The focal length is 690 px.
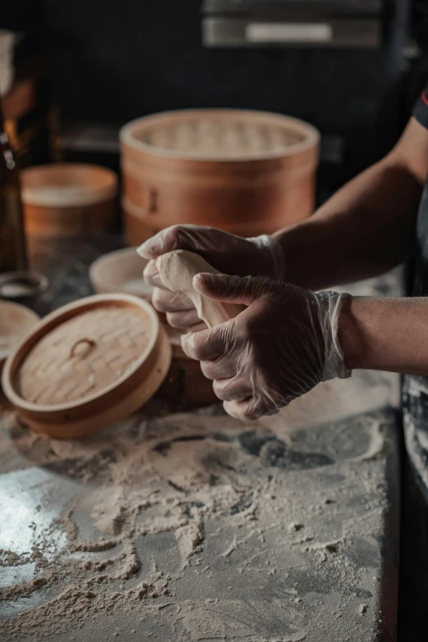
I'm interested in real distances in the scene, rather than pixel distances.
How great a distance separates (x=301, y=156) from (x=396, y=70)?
80cm

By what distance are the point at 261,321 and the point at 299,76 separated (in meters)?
1.96

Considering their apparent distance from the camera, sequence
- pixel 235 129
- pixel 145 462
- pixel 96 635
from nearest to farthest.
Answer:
pixel 96 635 < pixel 145 462 < pixel 235 129

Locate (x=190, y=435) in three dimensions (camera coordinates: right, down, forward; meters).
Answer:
(-0.05, 0.26, 1.57)

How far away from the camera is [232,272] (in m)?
1.45

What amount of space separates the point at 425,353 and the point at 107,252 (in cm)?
162

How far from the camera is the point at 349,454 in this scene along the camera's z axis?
1510mm

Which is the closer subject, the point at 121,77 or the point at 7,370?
the point at 7,370

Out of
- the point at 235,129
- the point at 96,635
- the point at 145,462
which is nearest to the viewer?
the point at 96,635

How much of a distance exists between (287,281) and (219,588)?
65cm

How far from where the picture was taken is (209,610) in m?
1.11

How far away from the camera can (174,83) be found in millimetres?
2930

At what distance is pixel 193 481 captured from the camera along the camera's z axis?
141 cm

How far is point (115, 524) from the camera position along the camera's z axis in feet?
4.22

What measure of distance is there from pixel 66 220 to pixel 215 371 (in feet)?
5.00

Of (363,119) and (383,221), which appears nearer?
(383,221)

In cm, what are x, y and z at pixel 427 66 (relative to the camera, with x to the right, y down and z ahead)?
(80, -95, 258)

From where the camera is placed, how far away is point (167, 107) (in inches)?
117

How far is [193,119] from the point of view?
270 cm

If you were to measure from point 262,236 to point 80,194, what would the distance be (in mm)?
1375

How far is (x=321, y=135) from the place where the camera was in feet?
9.52

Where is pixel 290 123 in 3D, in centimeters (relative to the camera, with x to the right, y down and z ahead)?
(29, -74, 259)

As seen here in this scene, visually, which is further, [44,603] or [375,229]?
[375,229]
